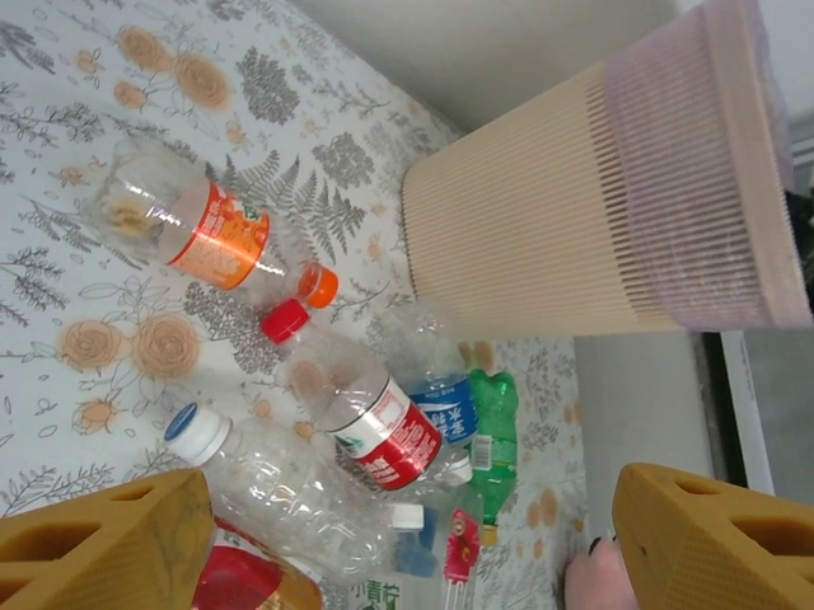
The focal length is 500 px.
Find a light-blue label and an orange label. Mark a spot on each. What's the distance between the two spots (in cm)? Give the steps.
Light-blue label: at (448, 406), depth ~ 41.4 cm
Orange label: at (221, 253), depth ~ 28.7 cm
Gap in the image plane ~ 18.1 cm
Depth gap = 41.4 - 28.7 = 12.7 cm
Distance = sqrt(gap in the image plane**2 + depth gap**2) = sqrt(18.1**2 + 12.7**2) = 22.1 cm
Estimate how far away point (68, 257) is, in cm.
27.4
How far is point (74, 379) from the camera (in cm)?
26.6
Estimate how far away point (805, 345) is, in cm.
67.3
